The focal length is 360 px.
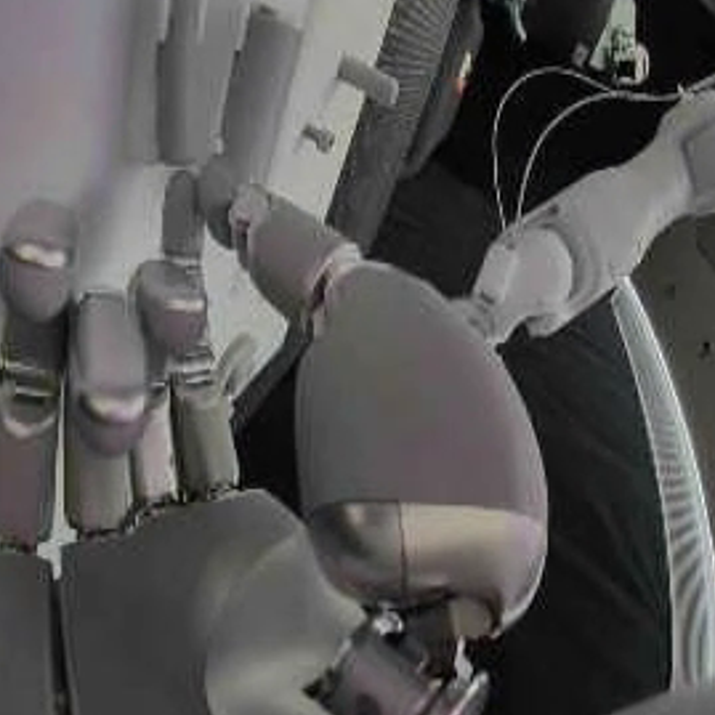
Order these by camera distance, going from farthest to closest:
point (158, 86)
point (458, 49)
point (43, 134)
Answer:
point (458, 49) → point (158, 86) → point (43, 134)

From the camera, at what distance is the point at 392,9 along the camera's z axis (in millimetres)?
281

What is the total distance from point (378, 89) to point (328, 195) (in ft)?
0.431

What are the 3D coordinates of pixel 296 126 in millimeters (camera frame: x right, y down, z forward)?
(-33, -113, 198)

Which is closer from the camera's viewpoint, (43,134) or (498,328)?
(43,134)

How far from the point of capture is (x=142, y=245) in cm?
13.4

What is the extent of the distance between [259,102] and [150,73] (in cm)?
4.2

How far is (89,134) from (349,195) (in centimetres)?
37.2

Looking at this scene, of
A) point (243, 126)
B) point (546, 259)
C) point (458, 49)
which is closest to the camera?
point (243, 126)

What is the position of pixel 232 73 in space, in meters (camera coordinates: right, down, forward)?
(-0.042, -0.086, 0.110)

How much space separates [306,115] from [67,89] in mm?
161

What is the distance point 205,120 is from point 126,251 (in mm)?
57

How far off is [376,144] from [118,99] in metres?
0.397

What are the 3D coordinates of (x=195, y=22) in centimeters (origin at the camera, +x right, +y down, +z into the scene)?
(-4.8, -8.9, 8.7)

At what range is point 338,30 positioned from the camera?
195 mm

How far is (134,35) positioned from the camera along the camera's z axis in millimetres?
77

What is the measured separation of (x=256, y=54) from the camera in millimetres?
105

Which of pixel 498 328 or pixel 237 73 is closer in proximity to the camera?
pixel 237 73

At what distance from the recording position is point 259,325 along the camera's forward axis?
33.3cm

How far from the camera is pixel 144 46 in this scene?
8.1 centimetres

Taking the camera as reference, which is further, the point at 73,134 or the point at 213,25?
the point at 213,25

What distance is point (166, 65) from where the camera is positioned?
9.1 centimetres

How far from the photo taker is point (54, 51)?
56 mm
